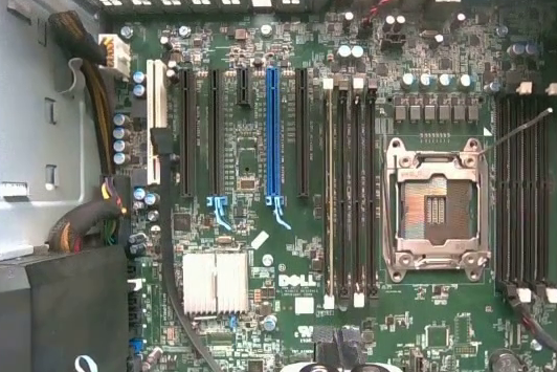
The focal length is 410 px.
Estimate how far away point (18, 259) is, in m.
0.197
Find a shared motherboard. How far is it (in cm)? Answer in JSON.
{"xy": [351, 196], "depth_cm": 29.5}
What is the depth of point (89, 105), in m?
0.277
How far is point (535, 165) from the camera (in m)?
0.298
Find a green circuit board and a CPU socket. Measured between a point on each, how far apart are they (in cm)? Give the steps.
Green circuit board: at (441, 316), depth: about 29.9 cm
CPU socket: at (437, 191), depth: about 29.4 cm
Offset in the image plane: about 9.1 cm
Depth offset = 29.9 - 29.4 = 0.5 cm
Total distance = sqrt(offset in the image plane^2 + depth offset^2) = sqrt(9.1^2 + 0.5^2) = 9.1 cm
